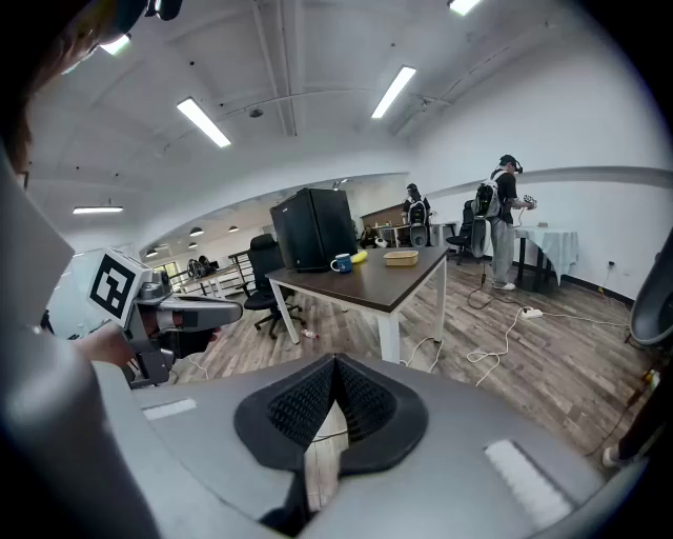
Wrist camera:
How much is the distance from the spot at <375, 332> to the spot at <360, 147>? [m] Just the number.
4.04

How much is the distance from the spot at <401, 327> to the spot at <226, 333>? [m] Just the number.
2.38

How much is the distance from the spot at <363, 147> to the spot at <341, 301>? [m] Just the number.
4.19

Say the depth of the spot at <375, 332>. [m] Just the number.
1.54

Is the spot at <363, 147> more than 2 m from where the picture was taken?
Yes

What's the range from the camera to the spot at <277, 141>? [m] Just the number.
2.85

